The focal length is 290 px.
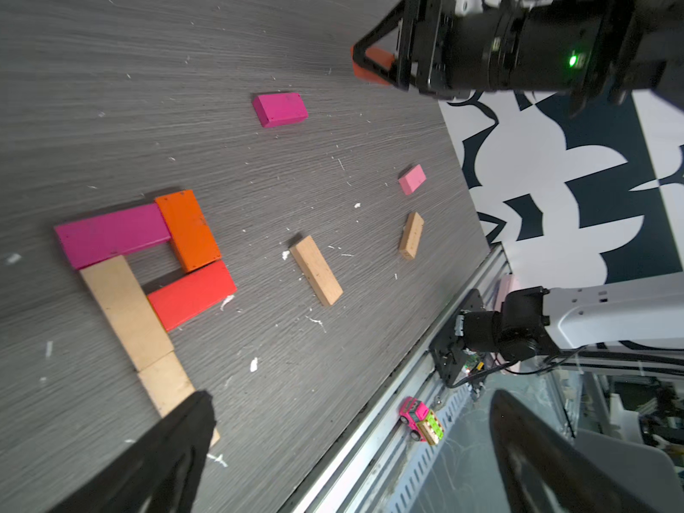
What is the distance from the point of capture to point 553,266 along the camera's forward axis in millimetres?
663

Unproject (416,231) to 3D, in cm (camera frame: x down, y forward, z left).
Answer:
(-3.8, 46.0, -12.0)

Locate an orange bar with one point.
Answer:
(187, 231)

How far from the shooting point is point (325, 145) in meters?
0.380

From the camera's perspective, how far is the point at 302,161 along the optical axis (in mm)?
349

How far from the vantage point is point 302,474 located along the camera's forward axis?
0.283 m

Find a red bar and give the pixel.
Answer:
(190,293)

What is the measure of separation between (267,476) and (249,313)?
13.4 centimetres

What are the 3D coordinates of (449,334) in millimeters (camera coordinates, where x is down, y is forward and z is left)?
(119, 476, -179)

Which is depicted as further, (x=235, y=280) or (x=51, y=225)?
(x=235, y=280)

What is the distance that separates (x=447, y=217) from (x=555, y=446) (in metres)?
0.535

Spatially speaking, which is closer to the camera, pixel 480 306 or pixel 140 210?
pixel 140 210

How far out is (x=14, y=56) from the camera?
0.197 m

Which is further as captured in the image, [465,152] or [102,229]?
[465,152]

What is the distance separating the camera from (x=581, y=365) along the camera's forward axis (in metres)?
0.678

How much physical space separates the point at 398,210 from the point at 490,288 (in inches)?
12.44

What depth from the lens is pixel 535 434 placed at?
7.4 cm

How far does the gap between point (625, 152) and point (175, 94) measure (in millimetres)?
731

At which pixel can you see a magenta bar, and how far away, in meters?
[113,236], 0.205 meters

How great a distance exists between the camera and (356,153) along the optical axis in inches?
16.49
